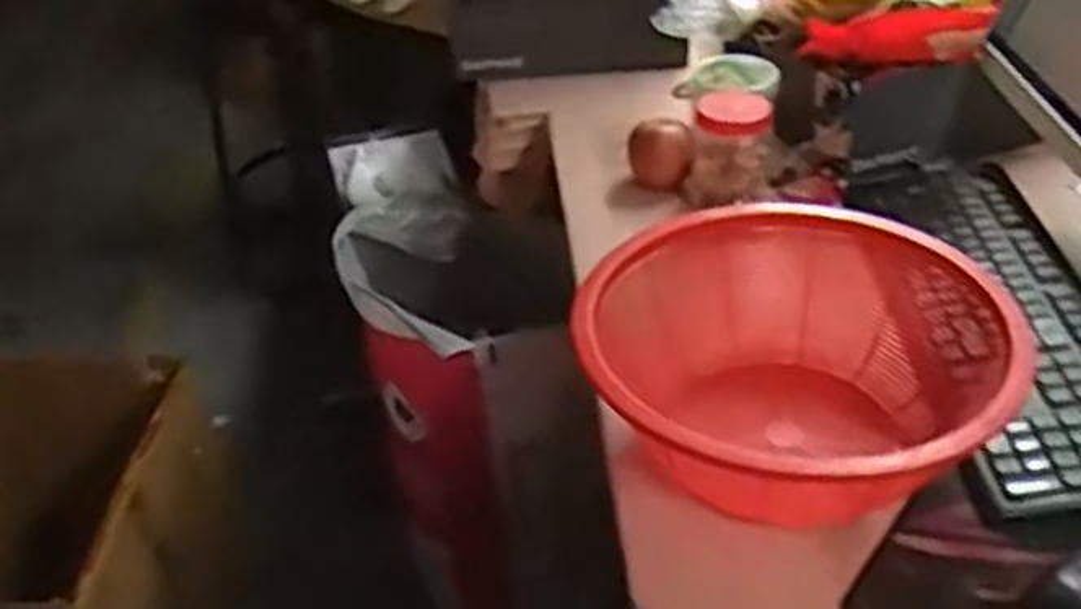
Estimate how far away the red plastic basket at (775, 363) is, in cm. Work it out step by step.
Edge pixels: (572, 346), (1037, 349)
True span: about 33.8 cm
Span in the image = sqrt((1037 - 572)^2 + (349 - 346)^2) = 465 px
Focal length: about 1120 px
Depth = focal length * true span / span in the image = 1120 * 33.8 / 465 = 81.4 cm
